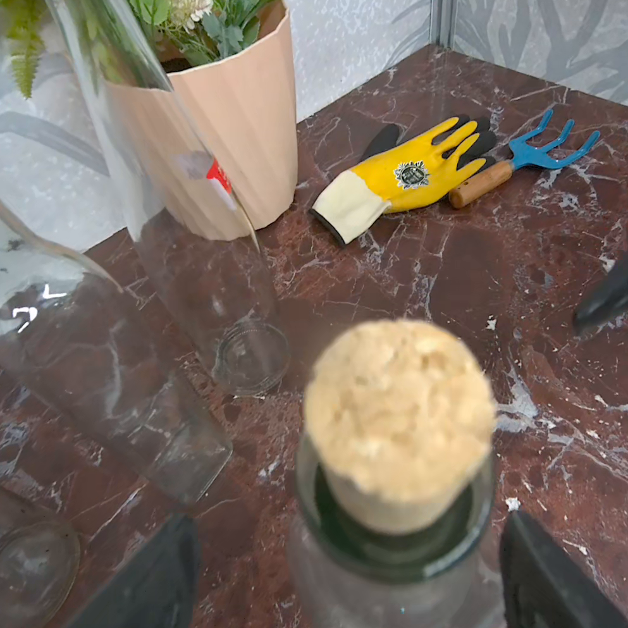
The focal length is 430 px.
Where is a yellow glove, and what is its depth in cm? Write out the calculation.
Position in the image: (402, 180)
Edges: (320, 219), (470, 146)
Span in the image = √((470 − 320)² + (219 − 146)²) = 167 px
True span ≈ 19.9 cm
Depth = focal length × true span / span in the image = 430 × 19.9 / 167 = 51.2 cm
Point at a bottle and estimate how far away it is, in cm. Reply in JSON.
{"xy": [48, 312], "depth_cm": 17.6}
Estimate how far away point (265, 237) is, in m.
0.479
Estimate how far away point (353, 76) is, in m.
0.698
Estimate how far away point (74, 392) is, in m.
0.197
